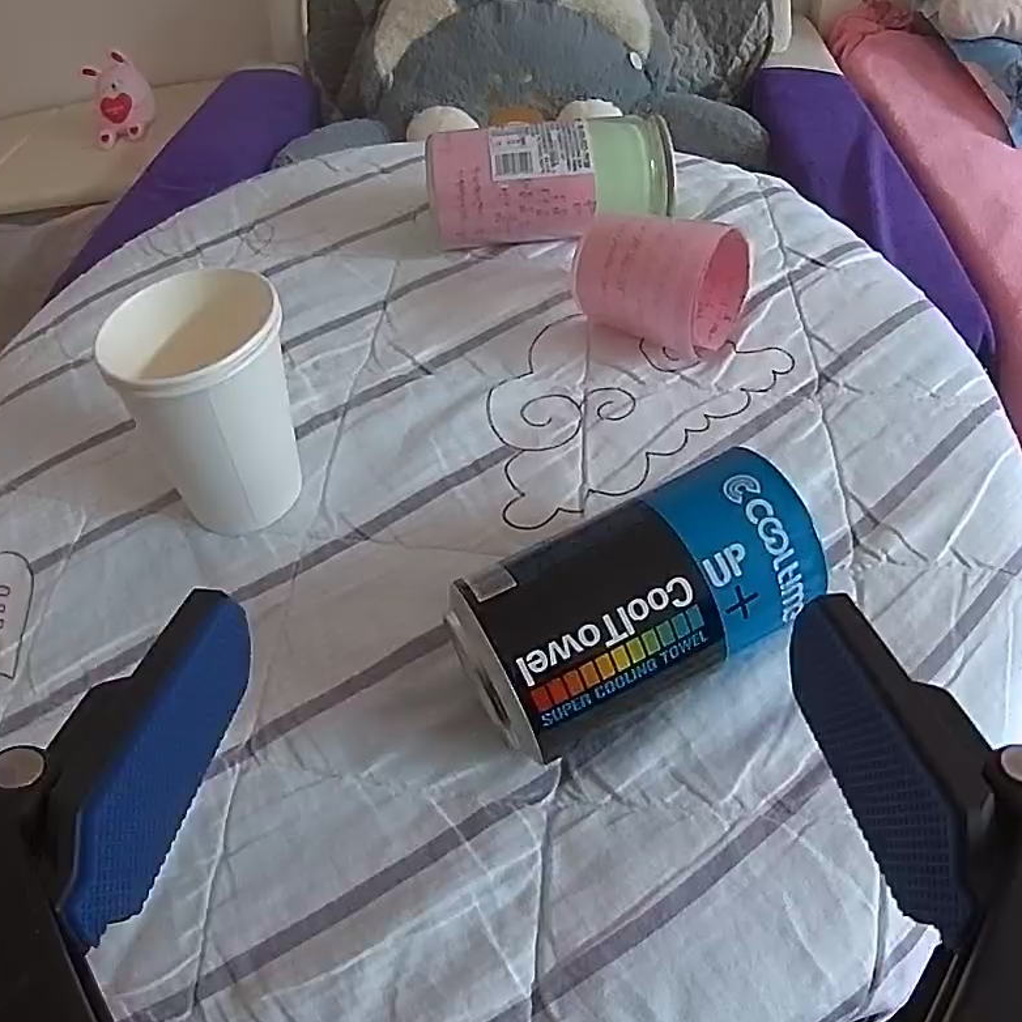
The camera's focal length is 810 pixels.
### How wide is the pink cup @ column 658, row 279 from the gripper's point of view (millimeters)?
58

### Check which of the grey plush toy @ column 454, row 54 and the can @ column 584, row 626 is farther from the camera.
grey plush toy

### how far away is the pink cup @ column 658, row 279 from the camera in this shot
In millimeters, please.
357

